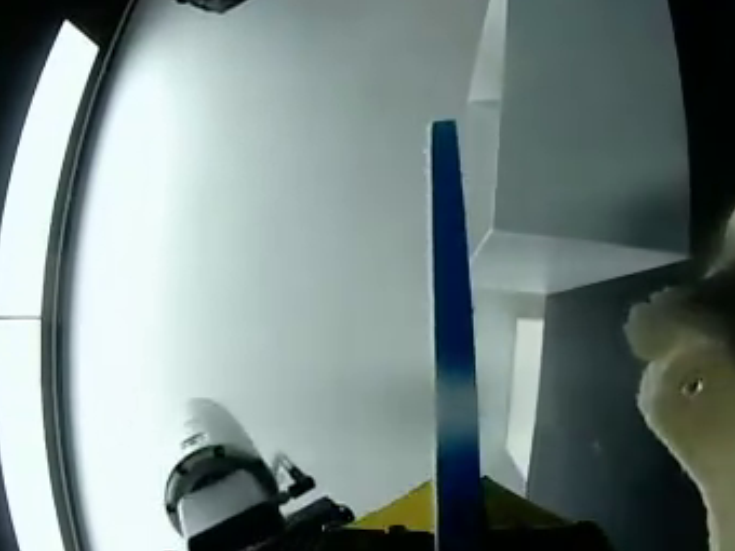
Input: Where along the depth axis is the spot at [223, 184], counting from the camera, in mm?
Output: approximately 1689 mm
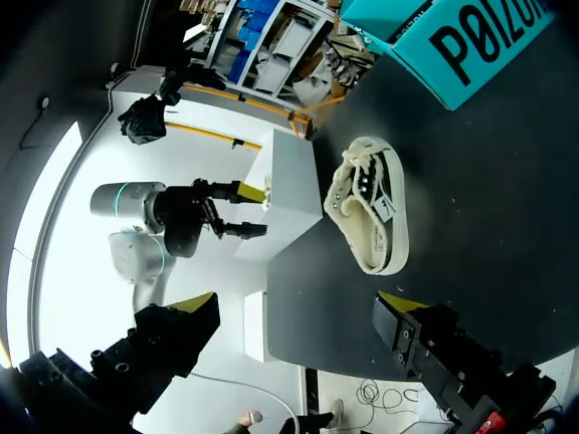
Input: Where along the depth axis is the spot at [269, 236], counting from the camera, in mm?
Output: approximately 614 mm
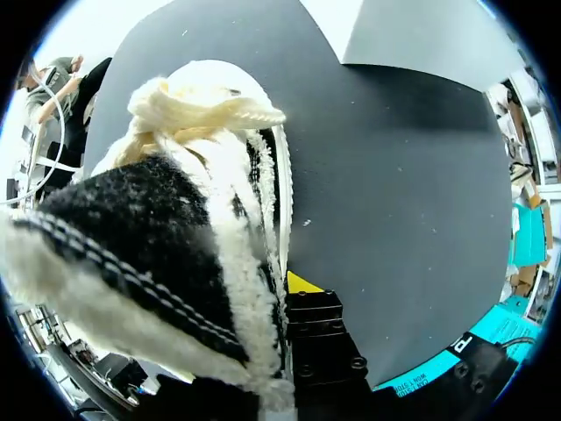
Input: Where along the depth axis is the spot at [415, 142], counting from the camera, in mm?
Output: approximately 126 mm
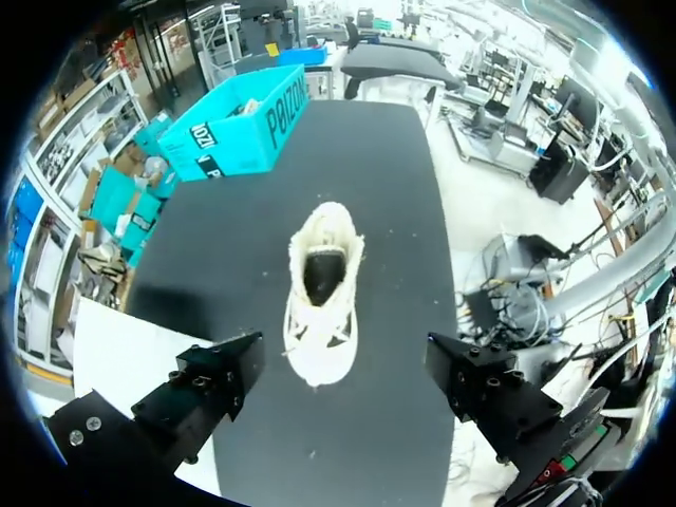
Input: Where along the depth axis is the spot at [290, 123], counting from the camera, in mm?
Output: approximately 518 mm
